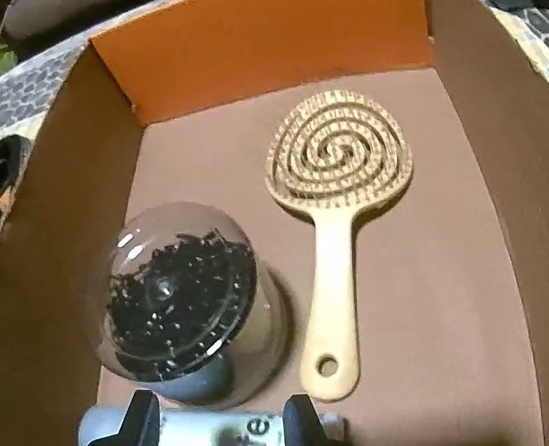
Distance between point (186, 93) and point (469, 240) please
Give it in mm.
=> approx 223 mm
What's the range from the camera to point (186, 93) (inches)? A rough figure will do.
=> Point (186, 93) sits about 12 in away.
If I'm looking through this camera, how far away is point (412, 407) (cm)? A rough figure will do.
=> Close to 18 cm.
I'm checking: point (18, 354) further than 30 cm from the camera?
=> No
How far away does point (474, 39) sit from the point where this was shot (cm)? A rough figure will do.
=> The depth is 21 cm.
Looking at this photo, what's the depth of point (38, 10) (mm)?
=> I'd say 928 mm.
